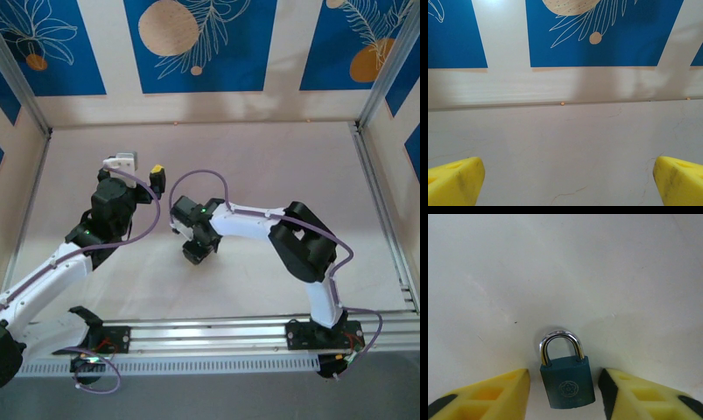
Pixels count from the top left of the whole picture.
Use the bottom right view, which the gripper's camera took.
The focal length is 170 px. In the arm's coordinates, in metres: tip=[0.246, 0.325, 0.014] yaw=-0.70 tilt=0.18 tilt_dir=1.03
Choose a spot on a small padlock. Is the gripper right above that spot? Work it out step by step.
Small padlock: at (567, 388)
Going straight down, the gripper lands at: (567, 377)
Gap right in the image ≈ 0.002 m
Gap up in the image ≈ 0.001 m
Image right, in the arm's axes = (cos(yaw), sin(yaw)) = (cos(-0.70), sin(-0.70)) = (0.765, -0.644)
Image up, in the arm's axes = (-sin(yaw), cos(yaw)) = (0.644, 0.765)
Move = gap right * image right + gap up * image up = 0.002 * (0.765, -0.644) + 0.001 * (0.644, 0.765) = (0.002, -0.001) m
New position = tip + move = (0.246, 0.325) + (0.002, -0.001) = (0.248, 0.324) m
Length of the move = sqrt(0.002^2 + (-0.001)^2) = 0.002 m
Lined up (within 0.02 m)? 0.002 < 0.02, so yes
